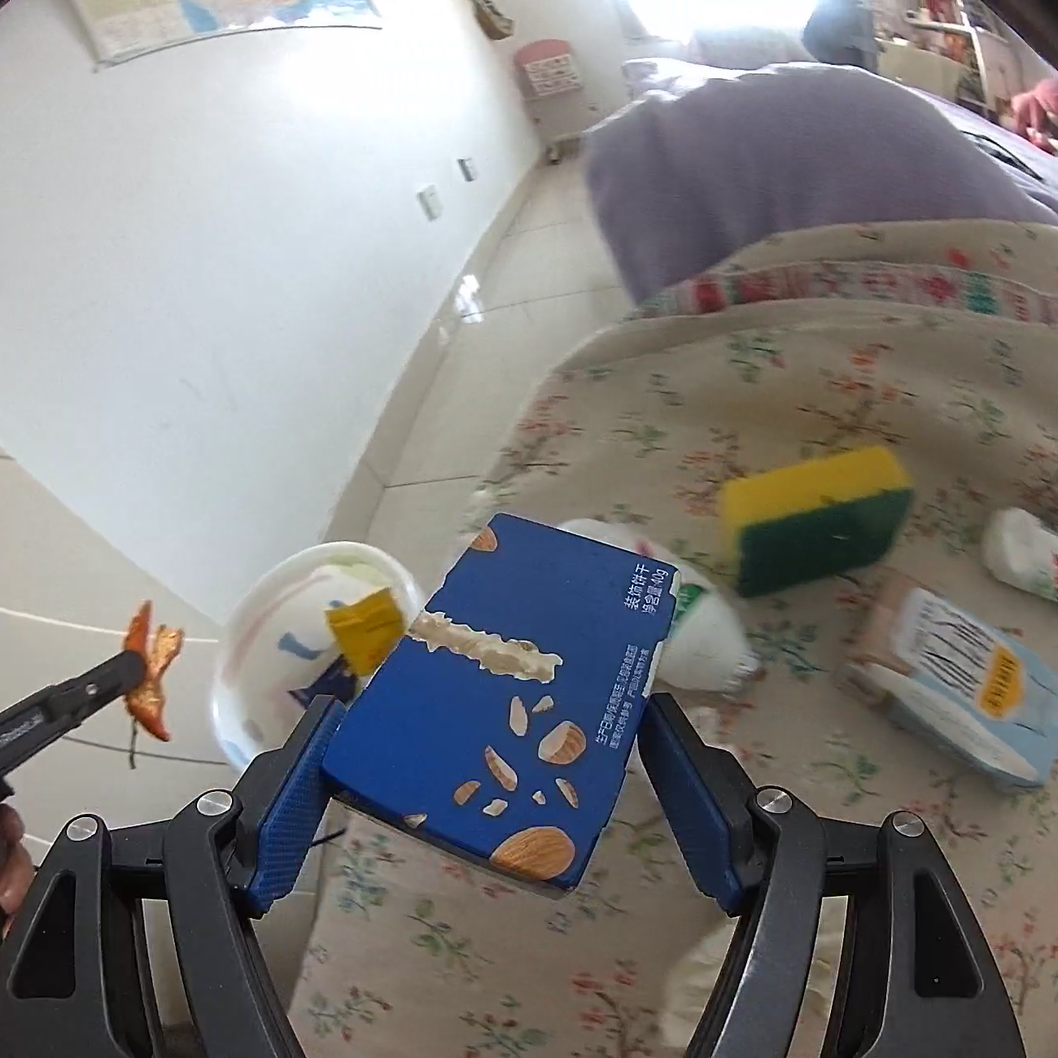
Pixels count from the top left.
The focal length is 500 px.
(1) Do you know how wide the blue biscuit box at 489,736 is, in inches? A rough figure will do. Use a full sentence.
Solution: The blue biscuit box at 489,736 is approximately 2 in in width.
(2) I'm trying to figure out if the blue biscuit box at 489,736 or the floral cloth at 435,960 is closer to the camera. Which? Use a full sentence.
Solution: For the blue biscuit box at 489,736 versus the floral cloth at 435,960, closer to the camera is the blue biscuit box.
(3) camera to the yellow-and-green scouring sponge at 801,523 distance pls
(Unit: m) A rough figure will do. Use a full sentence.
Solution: The distance between the lens and the yellow-and-green scouring sponge at 801,523 is 0.17 m.
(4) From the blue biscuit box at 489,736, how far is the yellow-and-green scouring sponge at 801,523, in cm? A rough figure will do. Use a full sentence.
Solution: The yellow-and-green scouring sponge at 801,523 lies at a distance from the blue biscuit box at 489,736 of about 15 cm.
